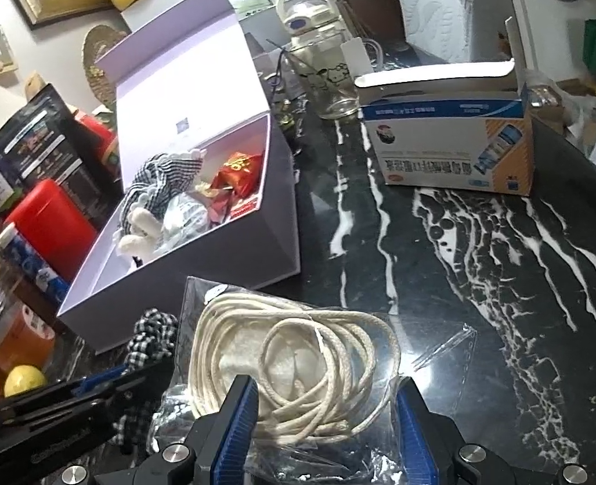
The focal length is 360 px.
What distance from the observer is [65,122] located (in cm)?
43.2

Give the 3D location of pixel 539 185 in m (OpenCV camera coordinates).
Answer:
(0.169, -0.046, 0.210)

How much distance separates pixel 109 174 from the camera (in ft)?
1.621

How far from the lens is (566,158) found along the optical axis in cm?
21.9

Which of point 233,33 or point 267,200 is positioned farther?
point 233,33

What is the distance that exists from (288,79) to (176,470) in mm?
651

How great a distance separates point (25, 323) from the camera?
0.305m

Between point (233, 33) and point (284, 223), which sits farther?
point (233, 33)

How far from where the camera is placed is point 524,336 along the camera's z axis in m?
0.142

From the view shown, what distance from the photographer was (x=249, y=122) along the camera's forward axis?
0.400m

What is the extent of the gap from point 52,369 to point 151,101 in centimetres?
37.2

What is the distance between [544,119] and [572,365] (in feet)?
5.492

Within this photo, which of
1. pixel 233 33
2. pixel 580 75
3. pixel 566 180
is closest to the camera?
pixel 566 180

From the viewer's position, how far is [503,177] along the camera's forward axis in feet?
0.689

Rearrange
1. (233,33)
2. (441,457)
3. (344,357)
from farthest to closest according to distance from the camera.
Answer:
(233,33), (344,357), (441,457)

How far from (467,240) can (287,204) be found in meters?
0.148

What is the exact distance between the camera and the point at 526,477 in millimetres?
58

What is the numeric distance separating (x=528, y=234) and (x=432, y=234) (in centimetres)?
6.3

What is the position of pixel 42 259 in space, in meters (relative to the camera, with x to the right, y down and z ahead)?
(-0.316, 0.010, 0.360)

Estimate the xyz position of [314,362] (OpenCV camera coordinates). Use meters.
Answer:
(0.005, 0.038, 0.111)

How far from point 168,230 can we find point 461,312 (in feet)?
0.783

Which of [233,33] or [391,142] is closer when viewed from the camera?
[391,142]

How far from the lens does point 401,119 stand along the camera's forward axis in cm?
23.3
